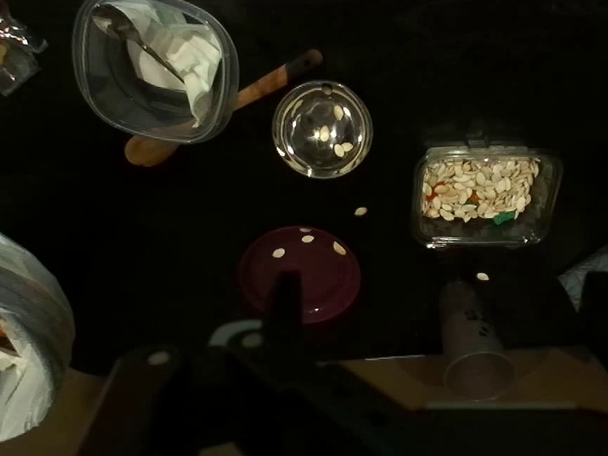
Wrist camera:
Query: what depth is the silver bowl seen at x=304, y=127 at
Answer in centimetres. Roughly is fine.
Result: Its depth is about 65 cm.
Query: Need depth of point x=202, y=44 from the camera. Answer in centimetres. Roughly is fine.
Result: Roughly 60 cm from the viewpoint.
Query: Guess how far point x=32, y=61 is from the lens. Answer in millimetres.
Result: I'd say 663 mm.
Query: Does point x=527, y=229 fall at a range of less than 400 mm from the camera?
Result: no
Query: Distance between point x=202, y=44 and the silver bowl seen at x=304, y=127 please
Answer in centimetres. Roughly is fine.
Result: Close to 15 cm.
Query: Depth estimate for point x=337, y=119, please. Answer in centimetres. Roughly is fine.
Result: It's 65 cm away.
